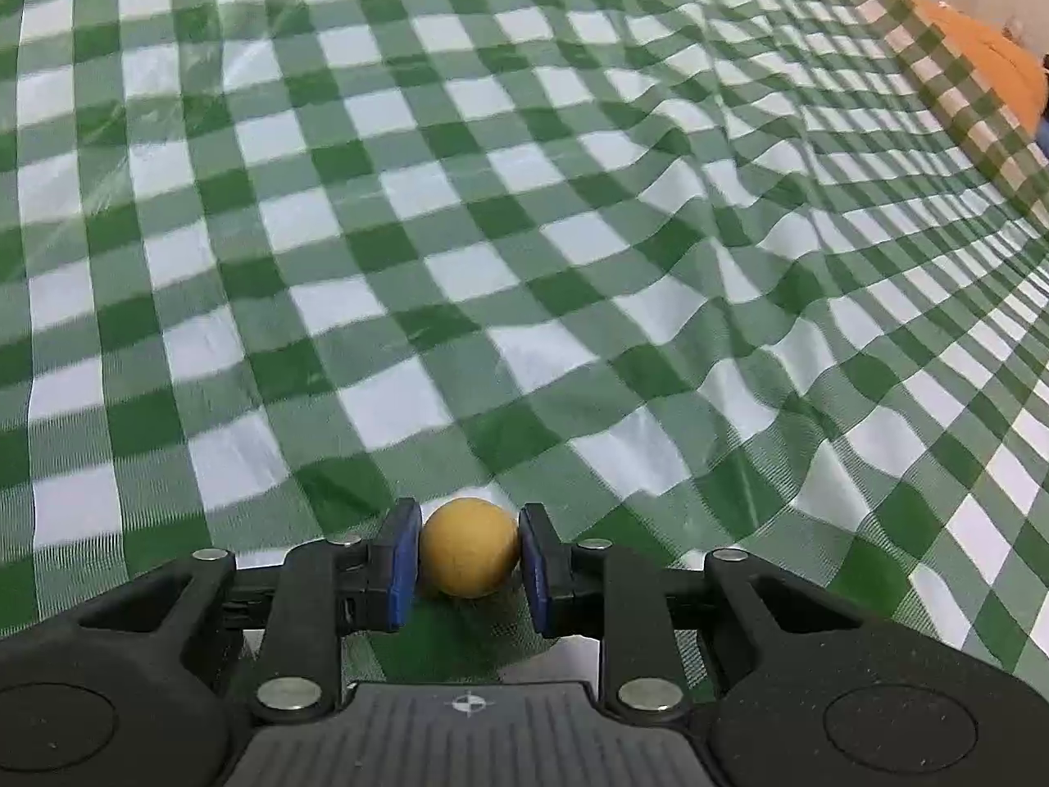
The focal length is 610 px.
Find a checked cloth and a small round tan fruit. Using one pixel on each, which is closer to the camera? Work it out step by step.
Checked cloth: at (265, 184), depth: about 27.8 cm
Small round tan fruit: at (470, 539), depth: about 12.4 cm
Compare the depths: 12.4 < 27.8
Closer to the camera: small round tan fruit
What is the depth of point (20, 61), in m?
0.243
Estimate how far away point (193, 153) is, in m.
0.275
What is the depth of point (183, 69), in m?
0.273
